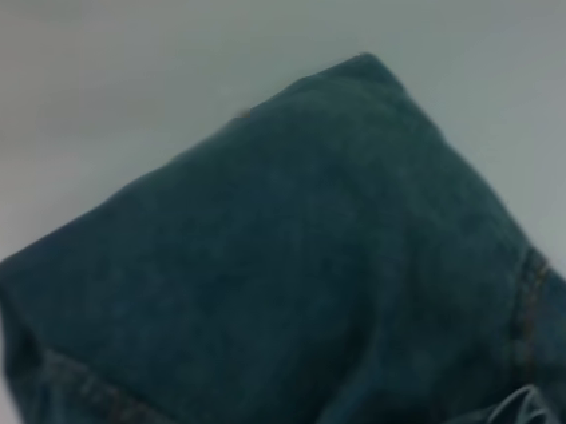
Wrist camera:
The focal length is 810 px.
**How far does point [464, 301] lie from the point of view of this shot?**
Point [464, 301] sits about 32.2 cm away.

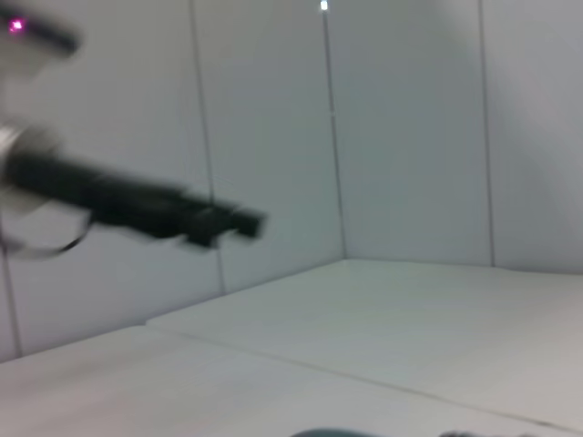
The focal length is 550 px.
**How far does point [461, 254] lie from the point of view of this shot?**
Point [461, 254] sits about 114.1 cm away.

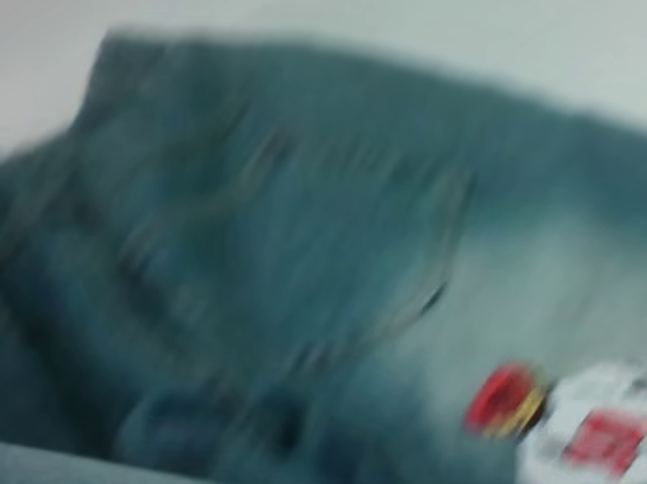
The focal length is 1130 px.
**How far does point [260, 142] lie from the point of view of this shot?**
Point [260, 142] sits about 52.6 cm away.

